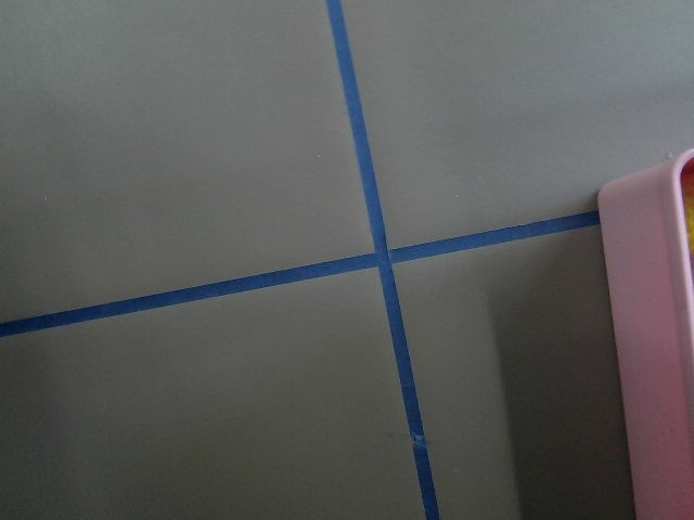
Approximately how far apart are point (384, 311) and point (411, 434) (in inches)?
3.65

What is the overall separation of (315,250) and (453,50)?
168 millimetres

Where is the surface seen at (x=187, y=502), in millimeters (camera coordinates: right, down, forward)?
(-119, 177, 373)

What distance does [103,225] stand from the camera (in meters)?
0.36

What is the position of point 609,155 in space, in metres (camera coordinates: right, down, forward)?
(0.181, -0.074, 0.348)

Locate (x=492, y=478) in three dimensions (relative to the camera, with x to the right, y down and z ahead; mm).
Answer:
(106, 157, 367)

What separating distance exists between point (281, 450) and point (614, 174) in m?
0.31

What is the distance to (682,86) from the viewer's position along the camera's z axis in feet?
1.13

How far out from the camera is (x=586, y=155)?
348 mm

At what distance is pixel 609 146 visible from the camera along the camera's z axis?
34.8 centimetres

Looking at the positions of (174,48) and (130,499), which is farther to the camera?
(130,499)

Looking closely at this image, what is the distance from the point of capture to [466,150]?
350 millimetres

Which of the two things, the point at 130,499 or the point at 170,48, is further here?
the point at 130,499

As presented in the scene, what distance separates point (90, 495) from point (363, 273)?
26.3 centimetres

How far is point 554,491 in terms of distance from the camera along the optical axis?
36.7 cm

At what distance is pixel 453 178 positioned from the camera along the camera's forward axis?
1.153ft

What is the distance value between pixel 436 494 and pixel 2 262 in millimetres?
356

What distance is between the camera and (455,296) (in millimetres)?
358

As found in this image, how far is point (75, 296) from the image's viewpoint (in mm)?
363

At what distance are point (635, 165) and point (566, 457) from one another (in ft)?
0.70
